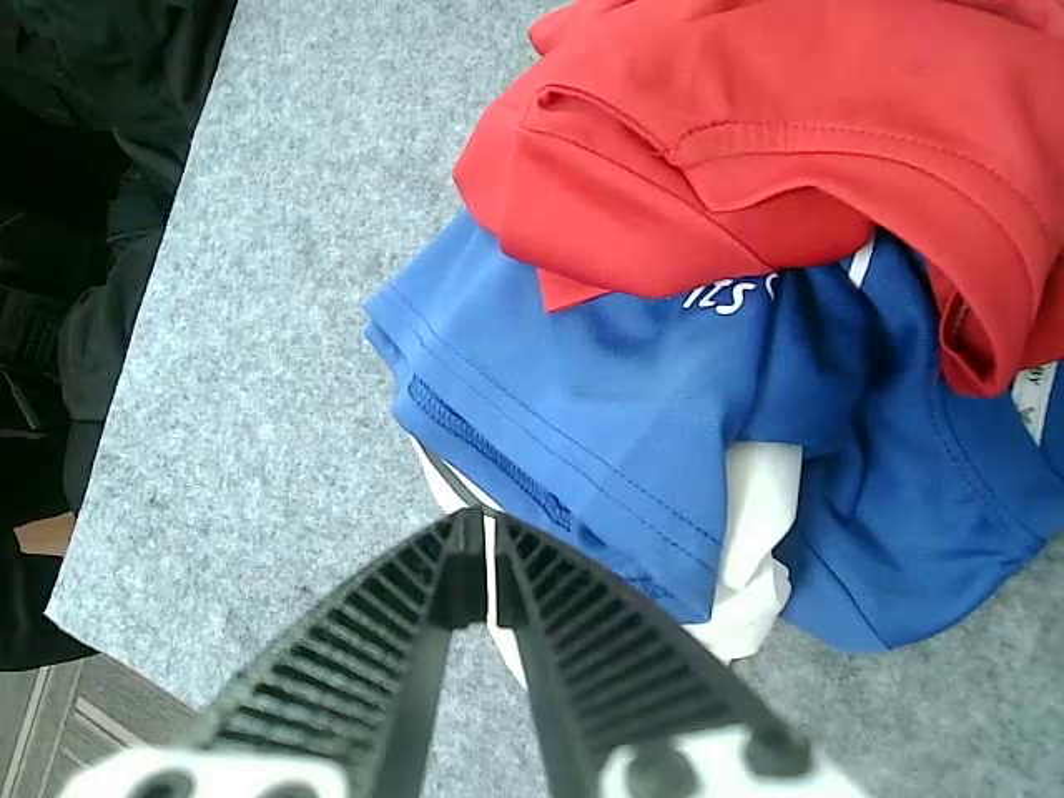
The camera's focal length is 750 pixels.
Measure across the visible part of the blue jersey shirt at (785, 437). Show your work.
Actual span ≈ 21.8 cm
Edge pixels: (397, 419), (1046, 450)
Span in the image = sqrt((1046 - 397)^2 + (450 - 419)^2) = 650 px
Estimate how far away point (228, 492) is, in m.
0.373
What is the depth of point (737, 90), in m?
0.204
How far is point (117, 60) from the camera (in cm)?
46.0
